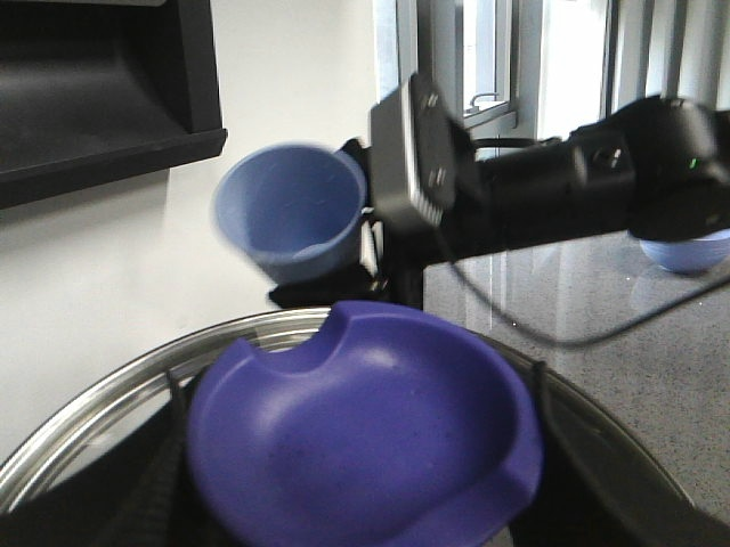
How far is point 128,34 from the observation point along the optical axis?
449 mm

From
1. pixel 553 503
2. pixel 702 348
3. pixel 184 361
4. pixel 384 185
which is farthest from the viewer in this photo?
pixel 702 348

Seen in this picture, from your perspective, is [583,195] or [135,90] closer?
[583,195]

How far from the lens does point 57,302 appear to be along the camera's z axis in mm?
449

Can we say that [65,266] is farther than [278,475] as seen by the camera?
Yes

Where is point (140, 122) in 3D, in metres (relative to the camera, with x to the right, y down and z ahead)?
(-0.173, -0.099, 0.436)

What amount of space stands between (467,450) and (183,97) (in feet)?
1.394

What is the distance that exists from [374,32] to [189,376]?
28.51 inches

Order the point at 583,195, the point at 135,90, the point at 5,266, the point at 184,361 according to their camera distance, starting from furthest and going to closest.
the point at 135,90 → the point at 5,266 → the point at 583,195 → the point at 184,361

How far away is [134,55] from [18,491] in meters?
0.385

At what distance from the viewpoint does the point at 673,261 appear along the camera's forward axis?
3.022 ft

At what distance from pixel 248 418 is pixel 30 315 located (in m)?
0.416

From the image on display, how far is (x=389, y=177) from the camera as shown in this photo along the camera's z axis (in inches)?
10.41

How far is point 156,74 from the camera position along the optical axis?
0.453 meters

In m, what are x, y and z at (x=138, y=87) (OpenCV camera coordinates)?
(-0.180, -0.130, 0.449)

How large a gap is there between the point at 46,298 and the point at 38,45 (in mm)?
187

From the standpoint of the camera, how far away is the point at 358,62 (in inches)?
31.04

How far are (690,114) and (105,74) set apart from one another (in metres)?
0.395

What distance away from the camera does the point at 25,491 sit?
0.495 feet

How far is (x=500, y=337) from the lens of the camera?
77.4 centimetres

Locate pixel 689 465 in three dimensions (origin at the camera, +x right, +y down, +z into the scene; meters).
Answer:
(0.302, 0.200, 0.529)

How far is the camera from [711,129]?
0.278 meters
